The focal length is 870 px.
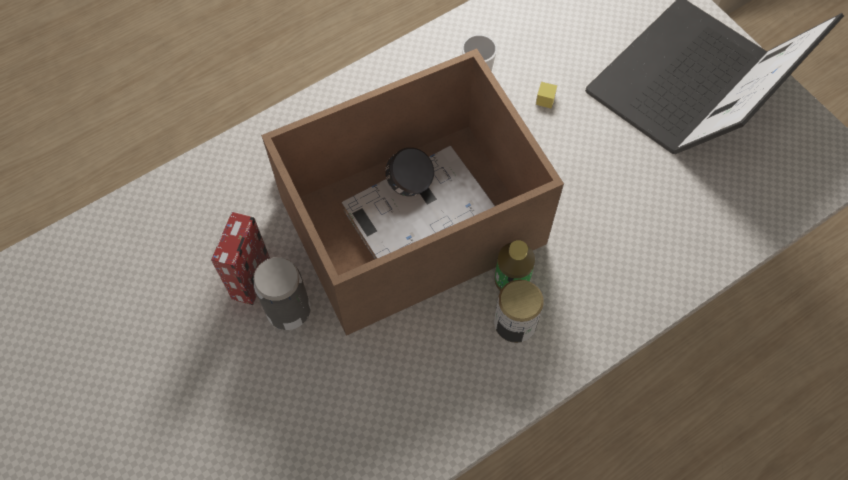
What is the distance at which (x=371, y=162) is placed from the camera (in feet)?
5.373

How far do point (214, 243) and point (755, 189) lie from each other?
101.0 centimetres

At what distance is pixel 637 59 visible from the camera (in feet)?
5.745

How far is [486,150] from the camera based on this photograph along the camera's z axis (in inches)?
64.90

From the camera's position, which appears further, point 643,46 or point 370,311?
point 643,46

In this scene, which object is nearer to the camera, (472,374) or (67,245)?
(472,374)

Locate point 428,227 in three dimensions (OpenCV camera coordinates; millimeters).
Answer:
(8, -22, 1563)

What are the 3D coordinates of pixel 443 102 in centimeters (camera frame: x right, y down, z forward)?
(3.5, -24.9, 157.7)

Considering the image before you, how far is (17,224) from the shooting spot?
92.17 inches

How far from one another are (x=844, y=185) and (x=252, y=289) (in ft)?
3.644

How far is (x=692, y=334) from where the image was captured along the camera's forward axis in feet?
7.201

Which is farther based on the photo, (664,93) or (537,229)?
(664,93)

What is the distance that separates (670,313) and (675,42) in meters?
0.591

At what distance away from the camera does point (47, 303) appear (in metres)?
1.535

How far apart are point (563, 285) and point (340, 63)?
50.80 inches

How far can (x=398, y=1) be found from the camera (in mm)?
2677

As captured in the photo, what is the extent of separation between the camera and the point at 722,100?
169.4 cm

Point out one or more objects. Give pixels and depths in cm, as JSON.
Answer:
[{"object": "can", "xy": [518, 311], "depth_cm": 140.7}, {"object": "book", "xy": [420, 212], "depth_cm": 157.7}]
